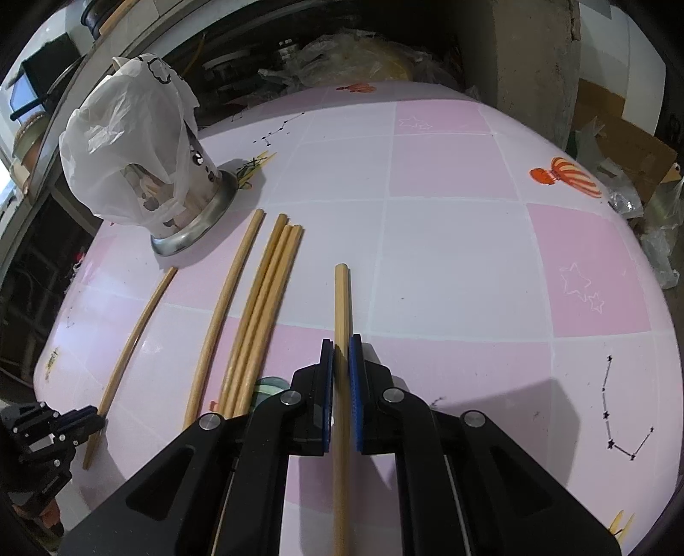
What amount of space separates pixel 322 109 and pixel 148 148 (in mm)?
229

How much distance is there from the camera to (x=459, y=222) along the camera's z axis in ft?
0.493

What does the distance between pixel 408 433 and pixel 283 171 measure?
9.17 inches

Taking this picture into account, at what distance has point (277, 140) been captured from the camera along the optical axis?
269mm

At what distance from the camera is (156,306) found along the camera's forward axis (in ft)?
0.610

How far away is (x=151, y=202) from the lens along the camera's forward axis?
0.160 m

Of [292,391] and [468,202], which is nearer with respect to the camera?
[292,391]

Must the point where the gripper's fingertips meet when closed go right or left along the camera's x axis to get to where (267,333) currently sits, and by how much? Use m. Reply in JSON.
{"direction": "left", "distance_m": 0.041}

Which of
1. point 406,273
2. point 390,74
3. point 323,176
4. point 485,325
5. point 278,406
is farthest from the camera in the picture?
point 390,74

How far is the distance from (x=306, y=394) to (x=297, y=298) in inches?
3.08

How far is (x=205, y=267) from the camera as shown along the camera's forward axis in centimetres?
19.0

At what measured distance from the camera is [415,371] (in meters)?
0.116

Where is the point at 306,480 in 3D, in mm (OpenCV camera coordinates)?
(-16, 95, 99)

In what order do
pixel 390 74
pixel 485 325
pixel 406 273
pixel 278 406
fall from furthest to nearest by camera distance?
pixel 390 74, pixel 406 273, pixel 485 325, pixel 278 406

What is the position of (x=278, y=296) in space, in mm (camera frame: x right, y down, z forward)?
(-36, 8, 154)

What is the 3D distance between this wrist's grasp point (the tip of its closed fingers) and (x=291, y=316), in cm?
3.8

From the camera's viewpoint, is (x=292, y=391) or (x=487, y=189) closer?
(x=292, y=391)

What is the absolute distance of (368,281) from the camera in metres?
0.146

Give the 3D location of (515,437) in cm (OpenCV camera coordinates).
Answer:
(8.1, 7.1, 8.5)

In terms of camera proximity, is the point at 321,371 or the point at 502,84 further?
the point at 502,84

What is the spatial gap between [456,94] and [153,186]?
1.140 ft

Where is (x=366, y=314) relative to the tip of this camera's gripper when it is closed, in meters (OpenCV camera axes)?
(0.013, -0.020, 0.008)

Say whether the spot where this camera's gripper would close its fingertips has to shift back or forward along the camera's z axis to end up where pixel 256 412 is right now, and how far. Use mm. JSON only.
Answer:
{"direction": "back", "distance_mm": 60}

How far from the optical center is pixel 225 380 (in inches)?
5.26

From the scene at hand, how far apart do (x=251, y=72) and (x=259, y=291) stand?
76.0cm

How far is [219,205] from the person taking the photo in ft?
0.718

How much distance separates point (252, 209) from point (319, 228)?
0.074 metres
